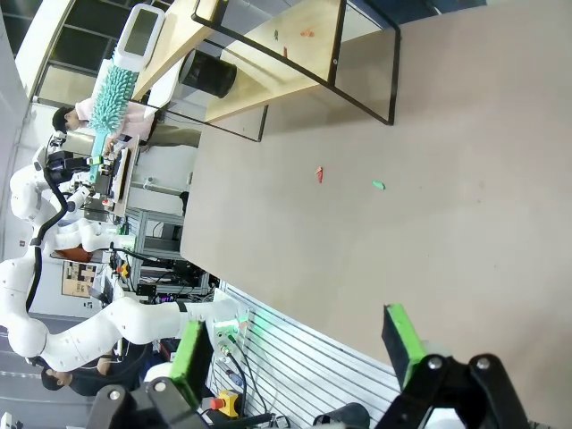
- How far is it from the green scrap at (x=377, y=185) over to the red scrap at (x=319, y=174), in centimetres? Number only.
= 14.3
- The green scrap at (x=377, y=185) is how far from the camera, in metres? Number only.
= 0.516
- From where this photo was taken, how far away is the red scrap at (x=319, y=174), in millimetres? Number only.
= 626
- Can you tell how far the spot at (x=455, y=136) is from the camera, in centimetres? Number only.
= 41.5
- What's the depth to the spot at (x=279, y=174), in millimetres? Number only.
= 729
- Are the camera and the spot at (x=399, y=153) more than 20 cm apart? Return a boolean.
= True
